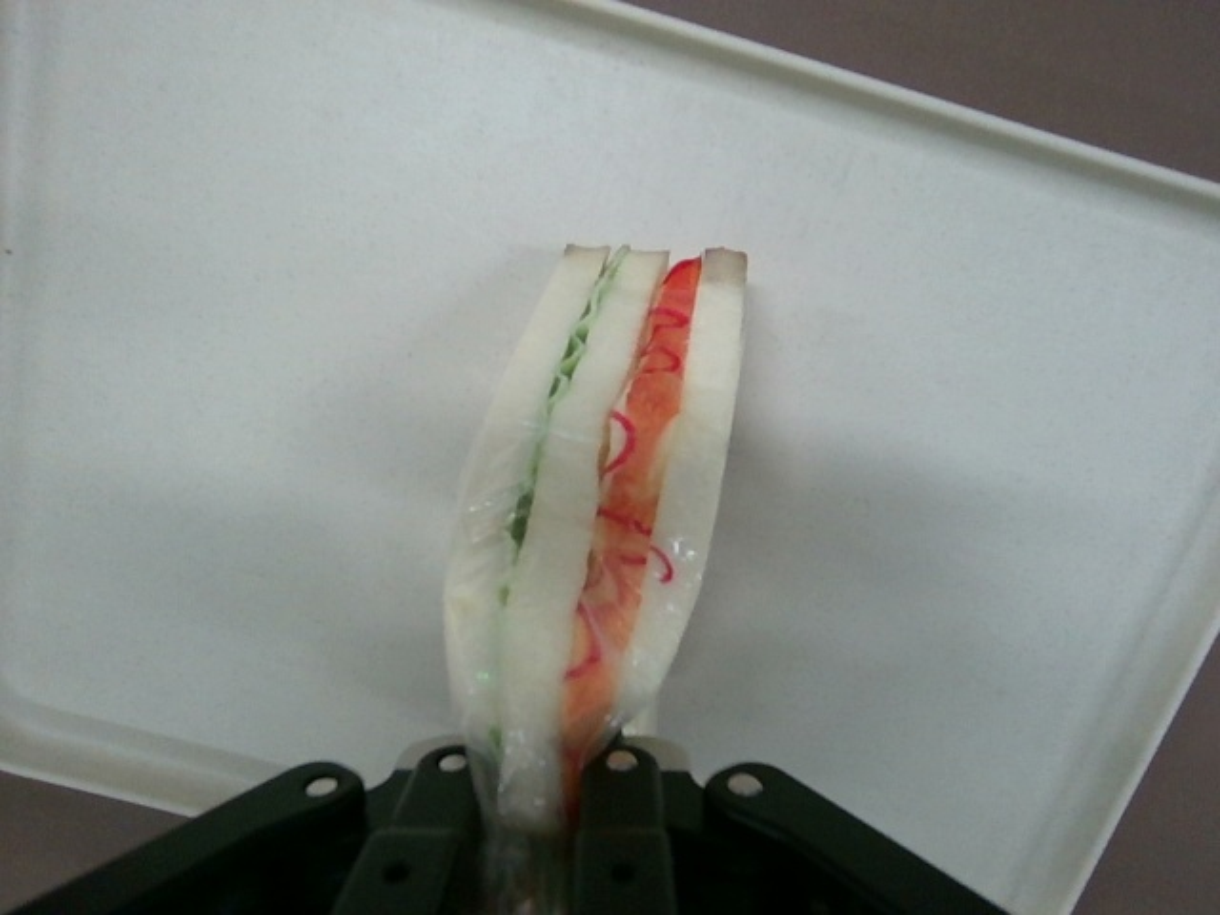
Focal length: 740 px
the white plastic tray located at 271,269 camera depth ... 20.8 cm.
